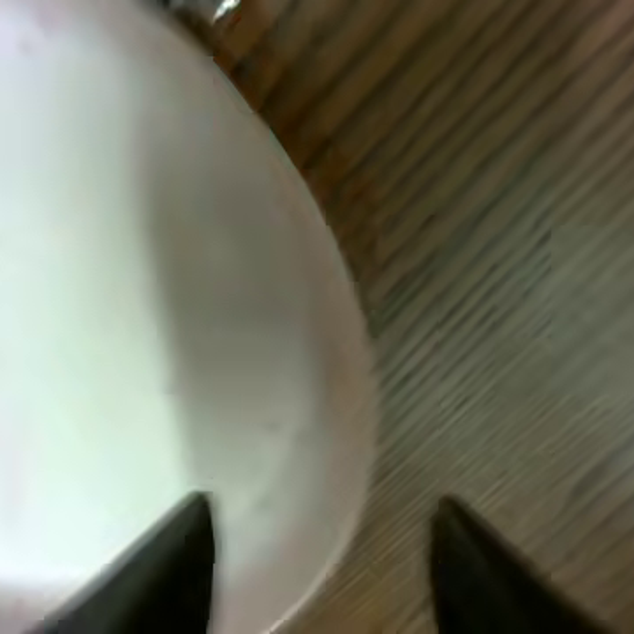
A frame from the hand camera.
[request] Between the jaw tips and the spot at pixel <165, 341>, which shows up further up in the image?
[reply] The spot at pixel <165, 341>.
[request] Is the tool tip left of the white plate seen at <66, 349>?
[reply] No.
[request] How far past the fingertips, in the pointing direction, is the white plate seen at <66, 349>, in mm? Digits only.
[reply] 61
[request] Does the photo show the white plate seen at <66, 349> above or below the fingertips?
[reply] Above.
